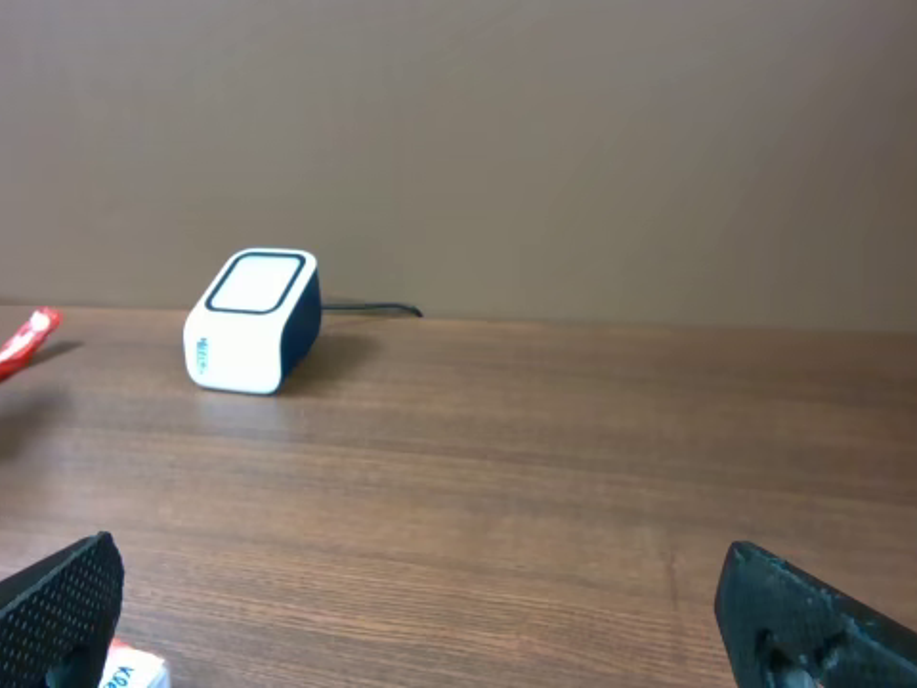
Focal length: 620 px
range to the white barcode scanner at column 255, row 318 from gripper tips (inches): 16.9
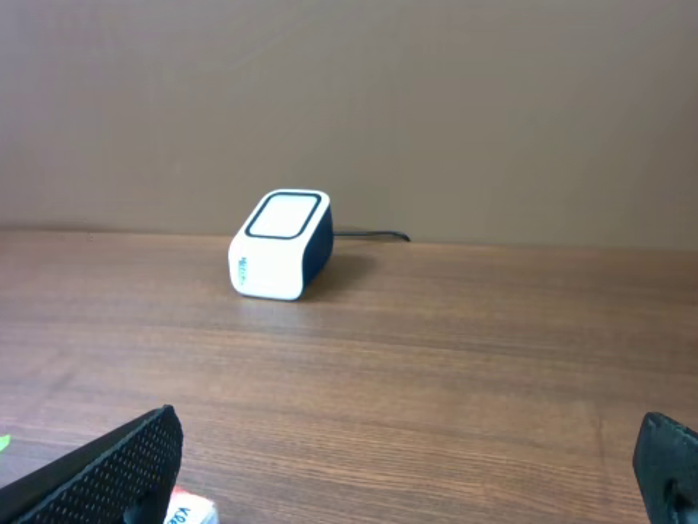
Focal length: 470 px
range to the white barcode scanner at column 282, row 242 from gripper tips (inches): 16.9
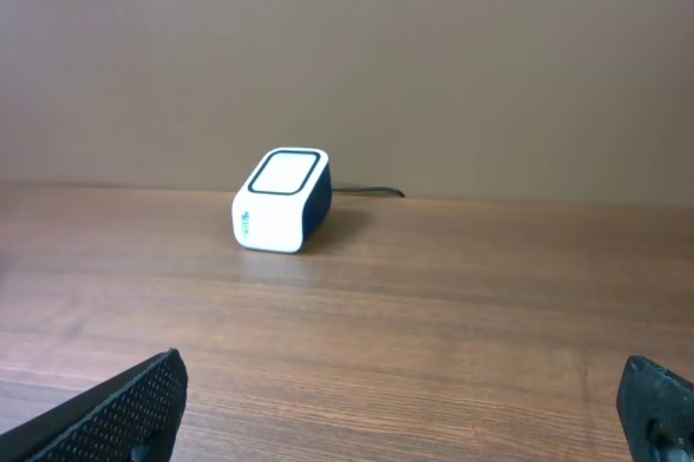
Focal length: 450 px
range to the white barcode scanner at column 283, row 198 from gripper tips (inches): 17.0
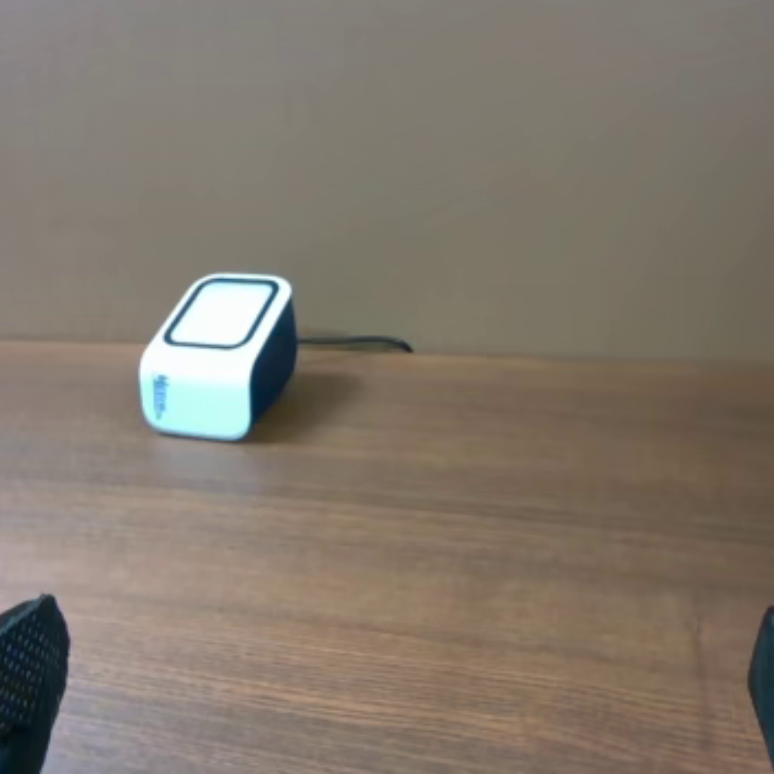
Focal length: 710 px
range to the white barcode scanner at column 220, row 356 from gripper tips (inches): 16.9
